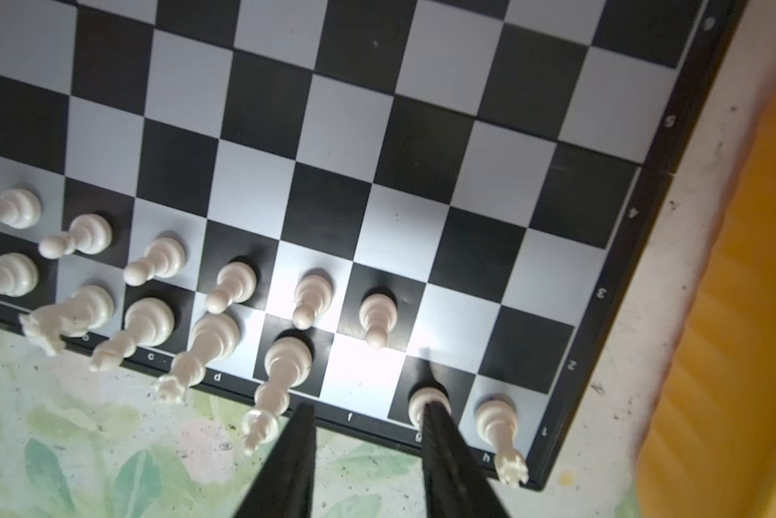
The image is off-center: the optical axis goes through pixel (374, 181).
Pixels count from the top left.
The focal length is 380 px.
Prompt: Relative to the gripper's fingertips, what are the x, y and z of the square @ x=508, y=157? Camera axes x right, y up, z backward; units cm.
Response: (5.4, 6.8, -4.9)

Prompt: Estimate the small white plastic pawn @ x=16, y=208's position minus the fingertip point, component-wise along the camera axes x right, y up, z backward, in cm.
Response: (-14.5, 5.0, -6.1)

